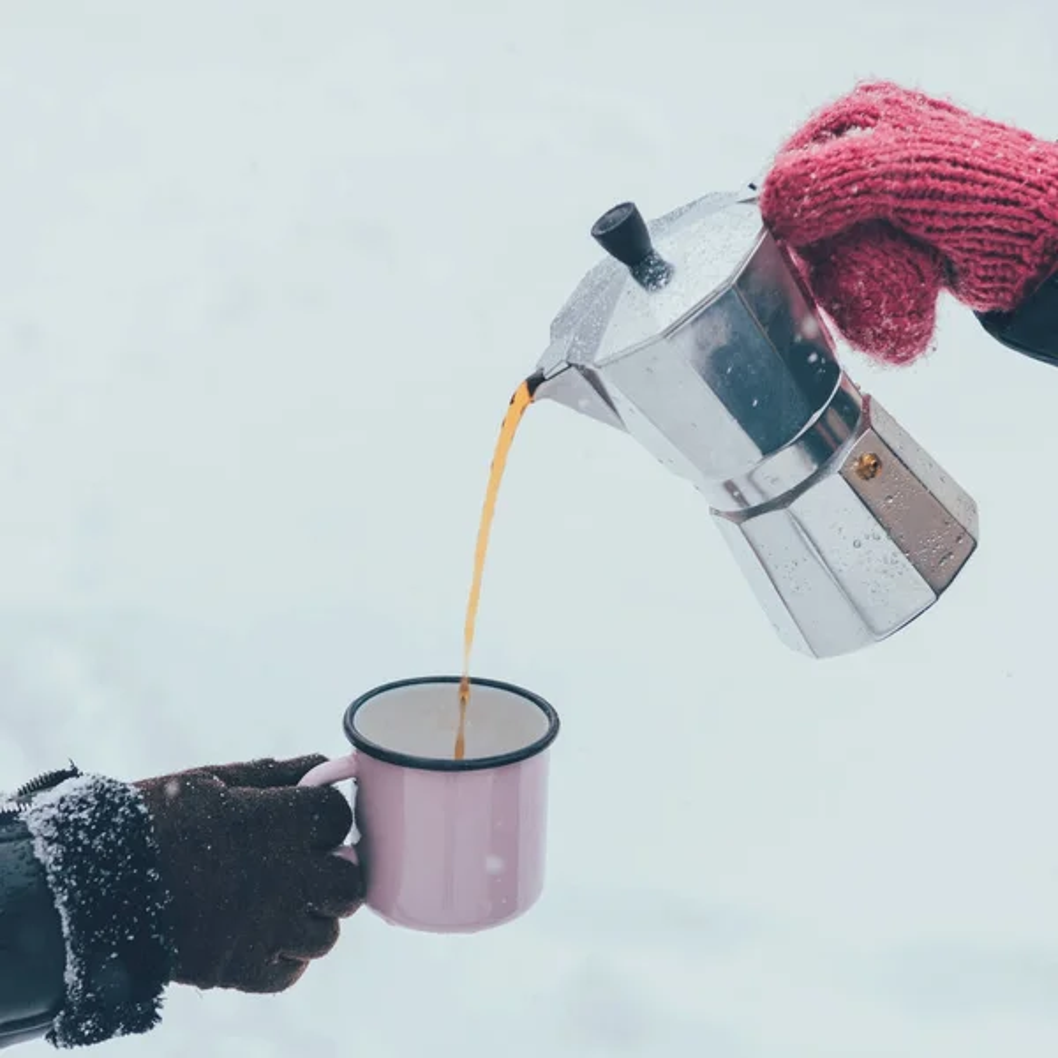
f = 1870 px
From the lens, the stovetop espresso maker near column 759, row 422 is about 66.6 cm away.
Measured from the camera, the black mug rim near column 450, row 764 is 70.4 cm away.
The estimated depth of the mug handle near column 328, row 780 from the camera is 74.6 cm.
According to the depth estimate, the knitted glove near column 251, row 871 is 72.6 cm from the camera.
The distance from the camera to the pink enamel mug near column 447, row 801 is 71.2 cm.
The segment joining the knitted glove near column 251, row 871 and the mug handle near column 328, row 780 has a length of 4.8 cm.
